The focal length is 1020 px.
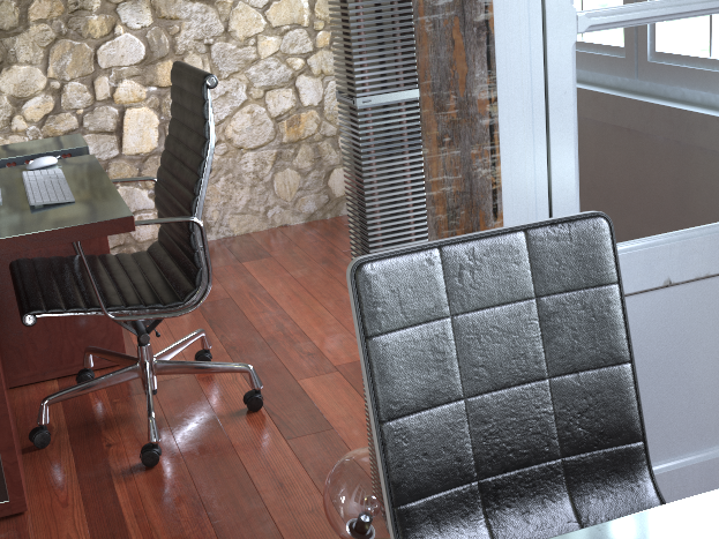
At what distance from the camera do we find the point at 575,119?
1.88m

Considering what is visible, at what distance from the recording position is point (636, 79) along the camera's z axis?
1.91 meters

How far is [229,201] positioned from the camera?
4.77 m

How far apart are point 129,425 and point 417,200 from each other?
1.60 meters

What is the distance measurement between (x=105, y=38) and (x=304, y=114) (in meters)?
0.99

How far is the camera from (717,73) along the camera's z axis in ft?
6.47

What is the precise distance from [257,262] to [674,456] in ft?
8.22

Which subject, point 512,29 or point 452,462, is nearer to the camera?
point 452,462

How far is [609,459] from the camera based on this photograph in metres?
1.60

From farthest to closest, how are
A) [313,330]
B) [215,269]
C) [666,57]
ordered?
1. [215,269]
2. [313,330]
3. [666,57]

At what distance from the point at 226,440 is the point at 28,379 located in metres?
0.87

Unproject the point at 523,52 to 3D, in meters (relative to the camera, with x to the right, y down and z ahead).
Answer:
(0.29, -0.38, 1.80)

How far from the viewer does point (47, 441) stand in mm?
2951

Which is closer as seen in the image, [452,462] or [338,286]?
[452,462]

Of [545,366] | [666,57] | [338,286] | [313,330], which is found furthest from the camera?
[338,286]

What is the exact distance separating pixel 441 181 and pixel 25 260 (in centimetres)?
173

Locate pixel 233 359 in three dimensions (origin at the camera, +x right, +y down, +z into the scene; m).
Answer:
(-0.43, 0.30, 3.45)

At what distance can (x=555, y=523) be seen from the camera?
156cm

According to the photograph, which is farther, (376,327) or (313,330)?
(313,330)

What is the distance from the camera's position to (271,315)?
3.81m

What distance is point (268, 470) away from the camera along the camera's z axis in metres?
2.74

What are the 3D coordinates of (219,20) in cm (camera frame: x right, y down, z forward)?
(-63, -112, 452)

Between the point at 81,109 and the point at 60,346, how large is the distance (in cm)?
144
